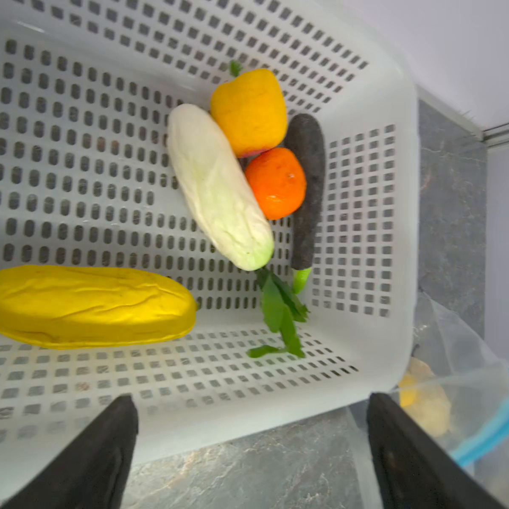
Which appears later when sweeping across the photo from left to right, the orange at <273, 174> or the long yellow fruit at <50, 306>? the orange
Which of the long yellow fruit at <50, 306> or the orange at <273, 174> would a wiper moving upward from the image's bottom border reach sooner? the long yellow fruit
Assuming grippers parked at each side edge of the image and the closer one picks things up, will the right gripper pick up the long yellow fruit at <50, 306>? no
